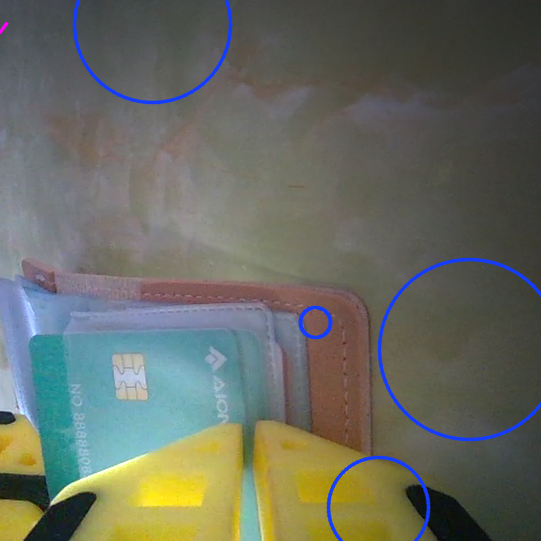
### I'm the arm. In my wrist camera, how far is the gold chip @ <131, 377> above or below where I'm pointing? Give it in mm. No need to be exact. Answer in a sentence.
To bring the jaws onto the gold chip @ <131, 377> vertically in the wrist view, the gripper should travel 7 mm up.

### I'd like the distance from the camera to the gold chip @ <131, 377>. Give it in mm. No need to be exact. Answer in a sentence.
The z-distance from the camera to the gold chip @ <131, 377> is 102 mm.

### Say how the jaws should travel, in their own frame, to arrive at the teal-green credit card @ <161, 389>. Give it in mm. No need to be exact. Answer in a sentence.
In the tool frame, the teal-green credit card @ <161, 389> is offset from the fingertips by 20 mm left, 6 mm up and 11 mm forward.

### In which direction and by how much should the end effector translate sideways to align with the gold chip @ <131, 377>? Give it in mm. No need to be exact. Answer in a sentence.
The off-center distance of the gold chip @ <131, 377> from the gripper centerline is 28 mm left.

